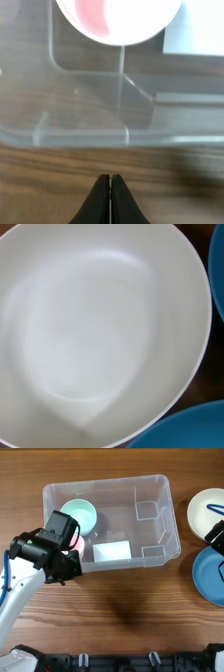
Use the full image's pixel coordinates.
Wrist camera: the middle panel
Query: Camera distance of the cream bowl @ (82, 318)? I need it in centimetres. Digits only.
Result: 27.5
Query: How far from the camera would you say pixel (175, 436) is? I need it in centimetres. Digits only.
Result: 19.2
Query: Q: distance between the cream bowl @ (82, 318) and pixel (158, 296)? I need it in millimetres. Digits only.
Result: 69
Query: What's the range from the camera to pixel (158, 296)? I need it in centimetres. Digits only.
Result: 26.2
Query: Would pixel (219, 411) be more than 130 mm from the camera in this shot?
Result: Yes
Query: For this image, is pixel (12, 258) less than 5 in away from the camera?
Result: No
